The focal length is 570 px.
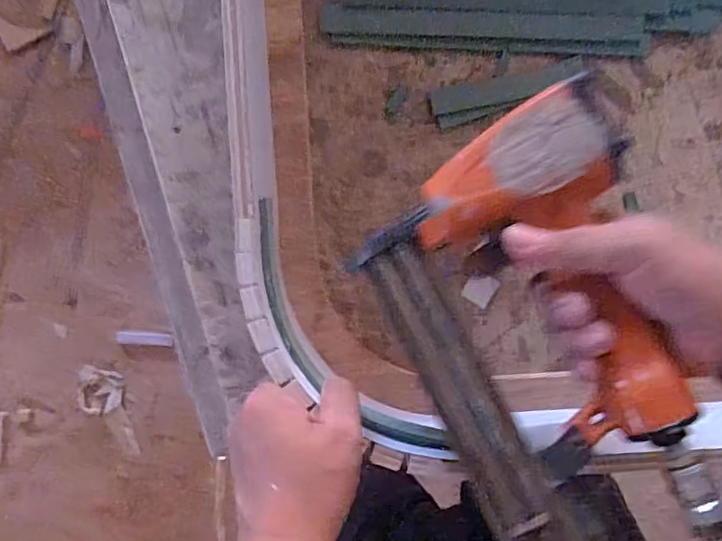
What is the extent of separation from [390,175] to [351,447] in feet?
0.708

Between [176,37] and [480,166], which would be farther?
[176,37]

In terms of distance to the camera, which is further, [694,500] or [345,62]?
[345,62]

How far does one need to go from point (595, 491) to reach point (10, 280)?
1288 millimetres

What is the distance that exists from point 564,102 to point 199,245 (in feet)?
0.966

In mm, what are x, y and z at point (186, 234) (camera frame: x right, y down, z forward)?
(-139, -29, 458)

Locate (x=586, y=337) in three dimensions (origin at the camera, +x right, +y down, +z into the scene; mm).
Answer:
(120, 36, 299)

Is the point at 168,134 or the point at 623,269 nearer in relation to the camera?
the point at 623,269

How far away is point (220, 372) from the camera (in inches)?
18.81

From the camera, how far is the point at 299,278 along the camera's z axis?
458 mm

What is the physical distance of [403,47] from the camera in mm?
444

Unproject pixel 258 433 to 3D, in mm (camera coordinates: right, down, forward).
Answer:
(-61, 97, 344)

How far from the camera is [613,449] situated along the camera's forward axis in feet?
1.004

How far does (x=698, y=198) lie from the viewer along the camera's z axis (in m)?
0.437

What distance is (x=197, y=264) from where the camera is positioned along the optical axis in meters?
0.460

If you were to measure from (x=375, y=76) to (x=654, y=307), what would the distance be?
27.2 centimetres

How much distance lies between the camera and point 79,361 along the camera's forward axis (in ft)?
4.196

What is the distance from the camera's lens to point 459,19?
43.8 centimetres

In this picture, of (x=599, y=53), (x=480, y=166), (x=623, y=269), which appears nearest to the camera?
(x=623, y=269)

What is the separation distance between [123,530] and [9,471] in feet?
0.908

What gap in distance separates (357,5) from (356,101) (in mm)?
73

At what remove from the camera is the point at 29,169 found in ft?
4.013

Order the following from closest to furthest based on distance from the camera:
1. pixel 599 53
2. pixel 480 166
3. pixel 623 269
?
pixel 623 269 < pixel 480 166 < pixel 599 53
